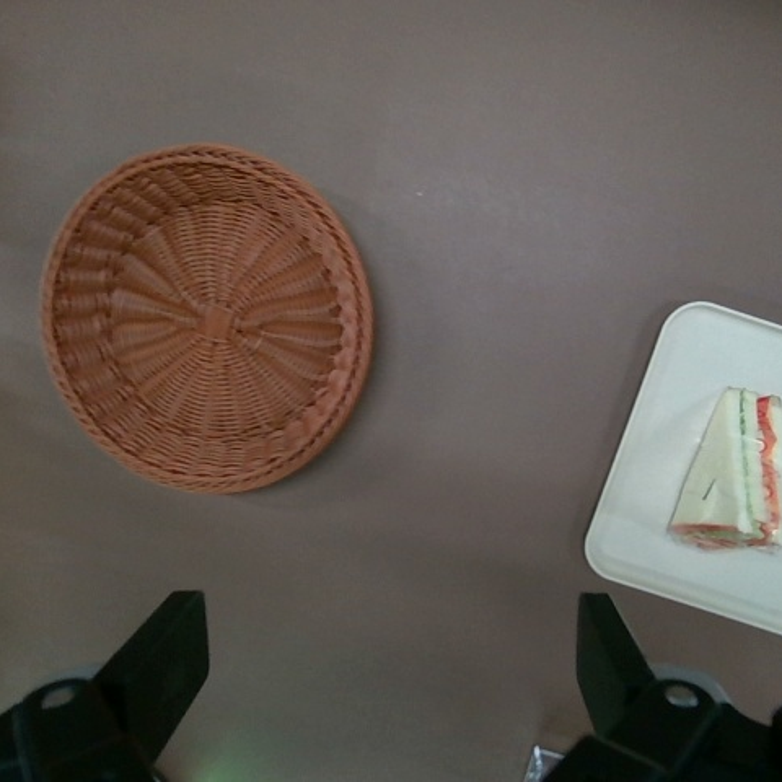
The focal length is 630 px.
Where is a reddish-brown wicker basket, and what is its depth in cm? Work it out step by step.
Location: (207, 318)
Endpoints: (85, 197), (330, 442)
Size in the image = sqrt((330 - 85)^2 + (442 - 197)^2) = 346 px
Physical size ≈ 29.0 cm
Depth = focal length * physical size / size in the image = 630 * 29.0 / 346 = 52.8 cm
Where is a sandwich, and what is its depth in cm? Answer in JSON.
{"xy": [737, 473], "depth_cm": 49.8}
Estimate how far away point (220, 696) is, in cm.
63.4
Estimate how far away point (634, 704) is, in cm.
10.4
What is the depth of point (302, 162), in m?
0.56
